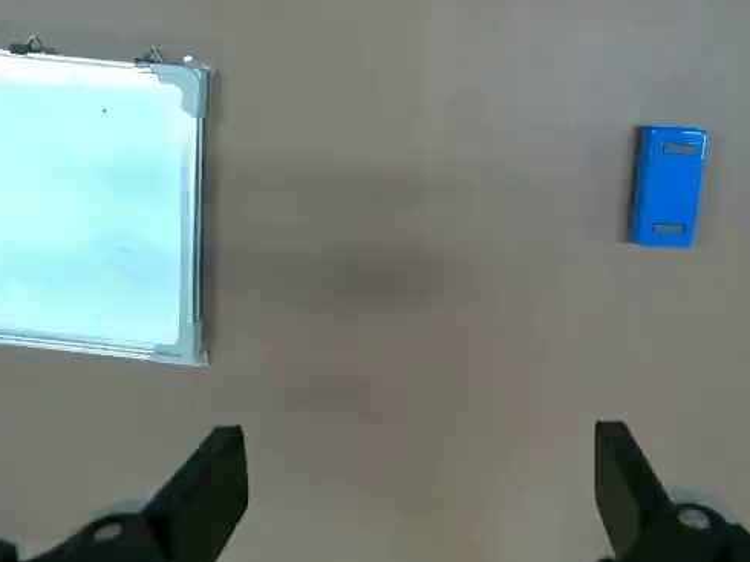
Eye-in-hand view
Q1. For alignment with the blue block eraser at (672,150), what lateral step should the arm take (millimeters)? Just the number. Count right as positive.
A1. 197

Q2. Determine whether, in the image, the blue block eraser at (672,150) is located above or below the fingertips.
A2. above

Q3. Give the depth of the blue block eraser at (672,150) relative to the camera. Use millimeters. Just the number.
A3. 524

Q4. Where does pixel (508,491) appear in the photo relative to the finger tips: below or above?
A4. below

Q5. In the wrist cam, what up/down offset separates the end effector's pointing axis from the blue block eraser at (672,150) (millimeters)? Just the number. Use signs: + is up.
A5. 71

